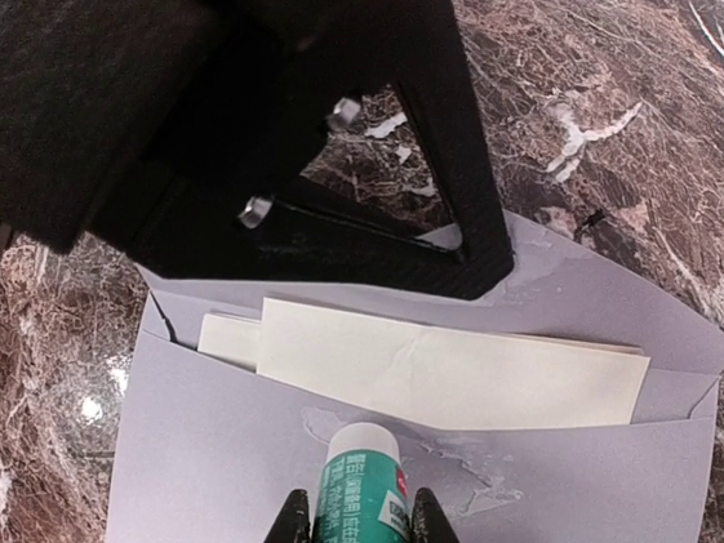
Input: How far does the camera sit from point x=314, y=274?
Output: Point x=314, y=274 sits about 8.5cm away.
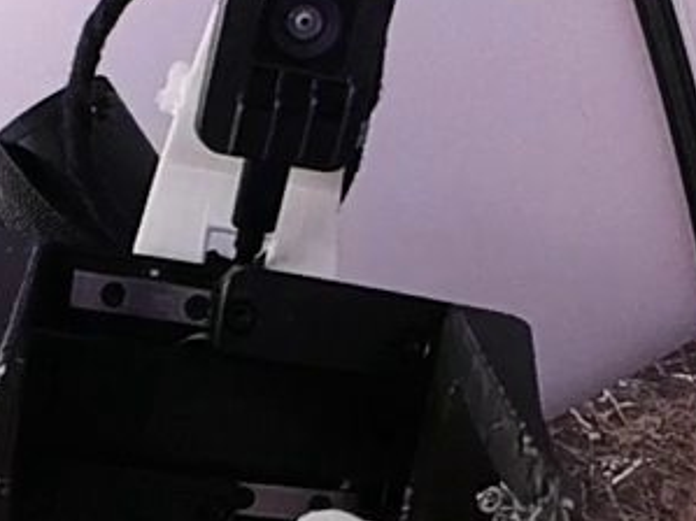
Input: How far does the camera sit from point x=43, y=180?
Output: Point x=43, y=180 sits about 23.6cm away.
